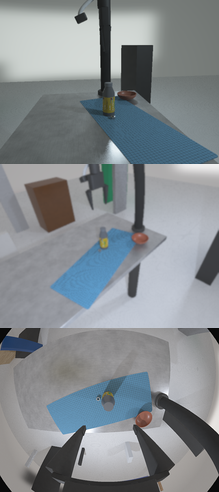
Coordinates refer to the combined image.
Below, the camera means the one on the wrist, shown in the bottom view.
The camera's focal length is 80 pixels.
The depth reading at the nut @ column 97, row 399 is 0.353 m.
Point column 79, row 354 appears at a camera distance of 0.269 m.
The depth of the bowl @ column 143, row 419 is 0.409 m.
